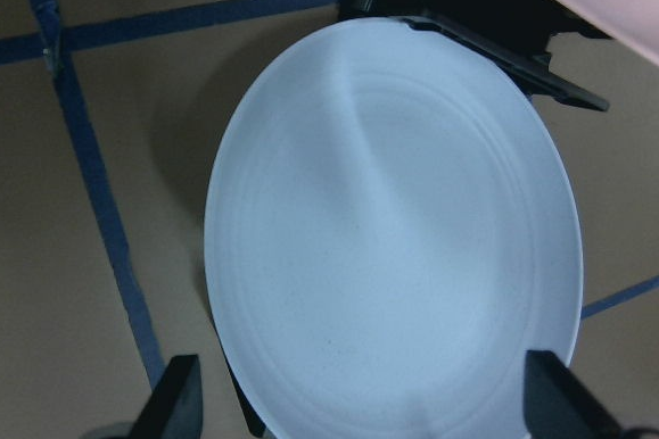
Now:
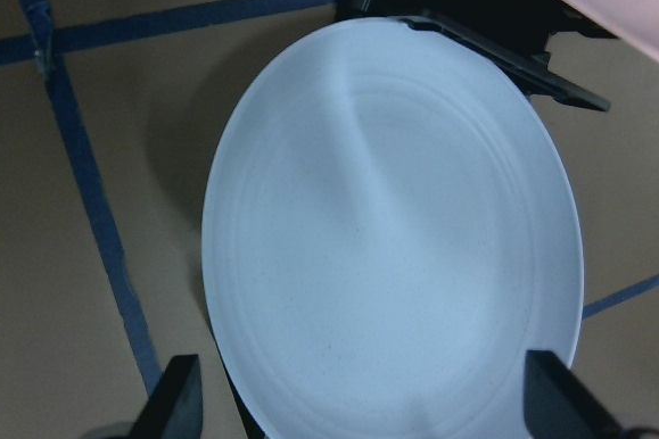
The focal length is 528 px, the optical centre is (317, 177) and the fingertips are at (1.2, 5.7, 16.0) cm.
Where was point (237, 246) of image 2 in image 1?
[236, 239]
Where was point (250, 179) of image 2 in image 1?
[252, 176]
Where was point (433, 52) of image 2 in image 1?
[433, 52]
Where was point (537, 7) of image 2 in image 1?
[535, 8]
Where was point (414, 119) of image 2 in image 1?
[415, 116]
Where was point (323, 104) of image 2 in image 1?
[325, 102]
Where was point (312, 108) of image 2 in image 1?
[313, 107]
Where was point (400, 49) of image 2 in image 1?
[400, 49]
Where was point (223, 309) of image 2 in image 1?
[225, 304]
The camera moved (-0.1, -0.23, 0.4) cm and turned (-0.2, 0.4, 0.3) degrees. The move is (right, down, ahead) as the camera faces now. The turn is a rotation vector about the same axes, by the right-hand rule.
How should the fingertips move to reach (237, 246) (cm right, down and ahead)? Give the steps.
Match in image 1: (236, 239)
Lens distortion: small
With the camera's turn undone = (236, 239) rotated by (0.2, -0.4, -0.3) degrees = (233, 238)
Parallax in y = 238 - 246 = -8 px, too small to triangulate
Depth ≈ 21.0 cm
Right of the camera = (x - centre x) * depth / focal length = (237 - 317) * 21.0 / 528 = -3.2 cm
Down from the camera = (y - centre y) * depth / focal length = (246 - 177) * 21.0 / 528 = 2.7 cm
Offset = (right, down, depth) - fingertips = (-3.2, 2.7, 21.0) - (1.2, 5.7, 16.0) = (-4.4, -3.0, 5.0) cm
Would closing now pinch that exact spot? no
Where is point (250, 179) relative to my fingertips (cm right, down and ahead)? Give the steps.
Match in image 1: (252, 176)
Lens distortion: small
With the camera's turn undone = (252, 176) rotated by (0.2, -0.4, -0.3) degrees = (248, 175)
Parallax in y = 175 - 179 = -4 px, too small to triangulate
Depth ≈ 21.3 cm
Right of the camera = (x - centre x) * depth / focal length = (250 - 317) * 21.3 / 528 = -2.7 cm
Down from the camera = (y - centre y) * depth / focal length = (179 - 177) * 21.3 / 528 = 0.1 cm
Offset = (right, down, depth) - fingertips = (-2.7, 0.1, 21.3) - (1.2, 5.7, 16.0) = (-3.9, -5.6, 5.3) cm
Would closing now pinch that exact spot? no
